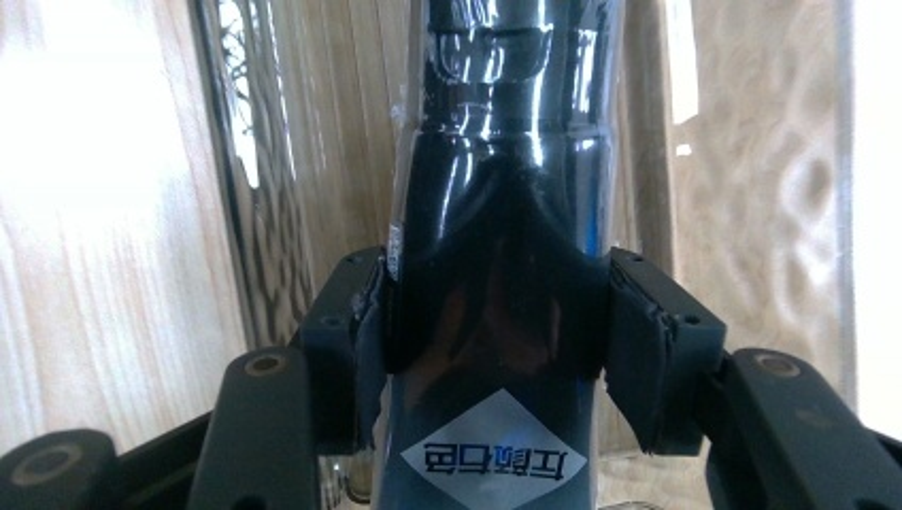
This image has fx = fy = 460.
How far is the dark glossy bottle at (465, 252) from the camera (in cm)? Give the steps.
Actual size ≈ 3.9 cm
Opposite edges: (389, 249), (602, 259)
Size in the image = √((602 - 389)² + (259 - 249)²) = 213 px
Depth = focal length × actual size / size in the image = 460 × 3.9 / 213 = 8.4 cm
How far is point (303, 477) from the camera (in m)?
0.048
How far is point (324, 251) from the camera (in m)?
0.175
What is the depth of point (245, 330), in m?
0.176
